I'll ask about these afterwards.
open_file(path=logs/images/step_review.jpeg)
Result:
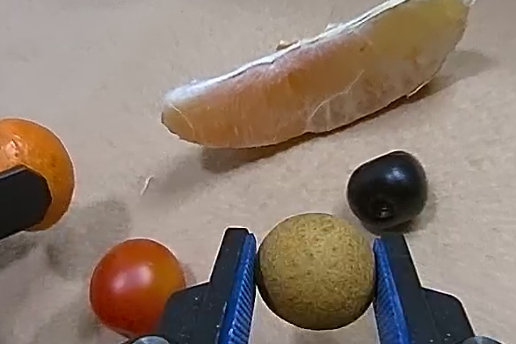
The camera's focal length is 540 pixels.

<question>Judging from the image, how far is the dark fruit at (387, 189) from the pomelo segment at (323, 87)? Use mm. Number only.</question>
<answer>45</answer>
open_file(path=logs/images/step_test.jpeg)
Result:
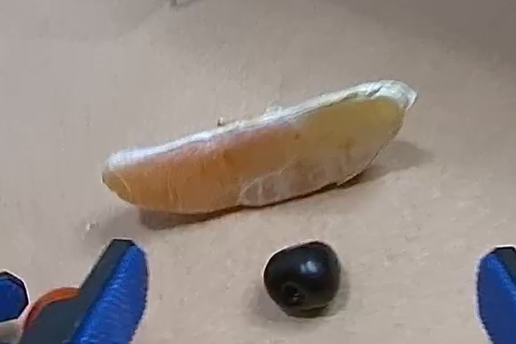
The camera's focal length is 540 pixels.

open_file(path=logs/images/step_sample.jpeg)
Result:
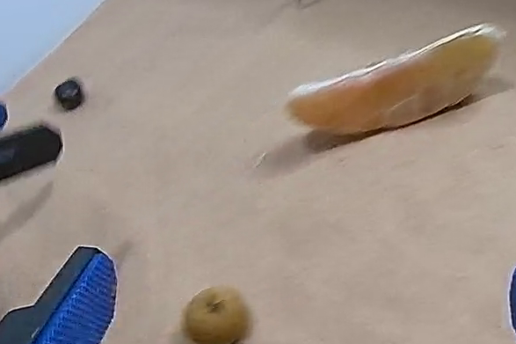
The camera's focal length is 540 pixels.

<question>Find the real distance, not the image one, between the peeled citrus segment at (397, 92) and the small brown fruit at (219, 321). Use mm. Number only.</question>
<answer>138</answer>
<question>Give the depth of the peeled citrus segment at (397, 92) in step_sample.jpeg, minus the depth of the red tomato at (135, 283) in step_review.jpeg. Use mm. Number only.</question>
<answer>115</answer>
